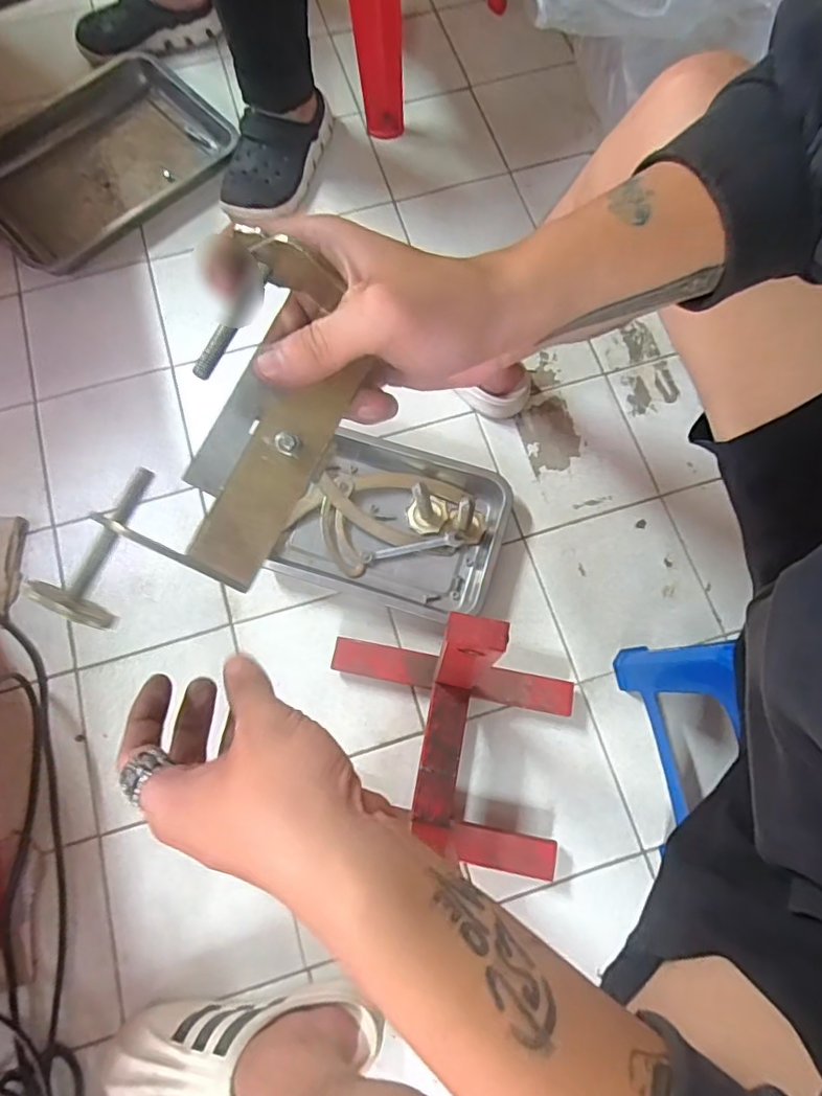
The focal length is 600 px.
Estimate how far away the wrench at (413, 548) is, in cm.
79.2
